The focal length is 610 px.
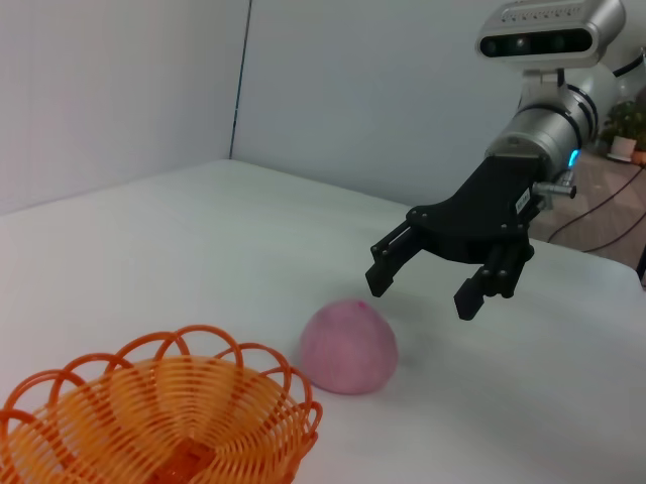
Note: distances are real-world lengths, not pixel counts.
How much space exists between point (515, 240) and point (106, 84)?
1.371 ft

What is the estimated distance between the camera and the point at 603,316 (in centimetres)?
56.0

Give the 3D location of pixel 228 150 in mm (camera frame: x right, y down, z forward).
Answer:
(-121, -130, 851)

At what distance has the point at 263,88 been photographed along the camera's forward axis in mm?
817

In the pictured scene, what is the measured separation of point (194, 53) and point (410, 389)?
0.487m

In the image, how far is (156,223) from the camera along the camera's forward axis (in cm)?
58.0

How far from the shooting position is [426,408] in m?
0.370

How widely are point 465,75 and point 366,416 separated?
514mm

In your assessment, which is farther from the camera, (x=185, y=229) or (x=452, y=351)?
(x=185, y=229)

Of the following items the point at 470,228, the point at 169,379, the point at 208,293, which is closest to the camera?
the point at 169,379

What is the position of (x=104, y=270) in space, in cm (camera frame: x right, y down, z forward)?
(-16.0, 2.0, 46.7)

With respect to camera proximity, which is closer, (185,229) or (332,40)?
(185,229)

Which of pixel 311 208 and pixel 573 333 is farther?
pixel 311 208

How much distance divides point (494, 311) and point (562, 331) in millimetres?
56

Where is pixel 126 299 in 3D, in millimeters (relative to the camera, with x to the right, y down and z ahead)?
(-132, 39, 430)

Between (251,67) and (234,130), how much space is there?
89 millimetres

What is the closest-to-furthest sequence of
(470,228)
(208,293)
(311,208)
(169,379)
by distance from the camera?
(169,379) → (470,228) → (208,293) → (311,208)

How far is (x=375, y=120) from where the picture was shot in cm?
78.7

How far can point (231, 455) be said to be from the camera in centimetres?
28.2

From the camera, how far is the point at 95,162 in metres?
0.613

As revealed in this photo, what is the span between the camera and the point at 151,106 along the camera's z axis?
2.185 ft

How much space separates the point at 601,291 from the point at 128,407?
49.9 centimetres

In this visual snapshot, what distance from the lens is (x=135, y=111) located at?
0.643 meters
